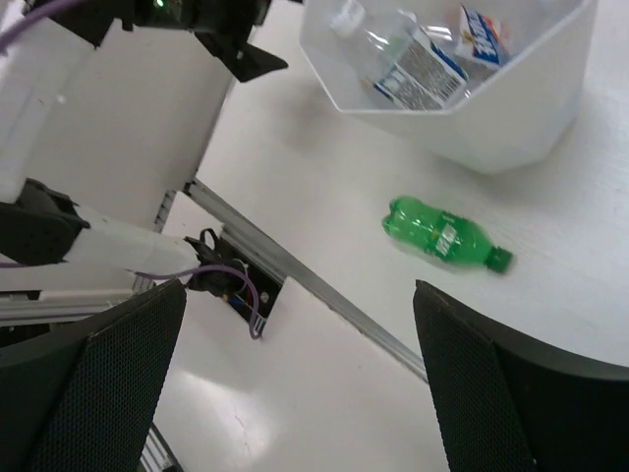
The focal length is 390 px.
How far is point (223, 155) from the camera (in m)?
0.820
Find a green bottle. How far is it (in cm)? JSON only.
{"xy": [444, 235], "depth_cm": 46.6}
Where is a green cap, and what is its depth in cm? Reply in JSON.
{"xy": [498, 260], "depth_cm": 45.9}
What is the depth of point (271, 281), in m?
0.697
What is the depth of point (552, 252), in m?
0.447
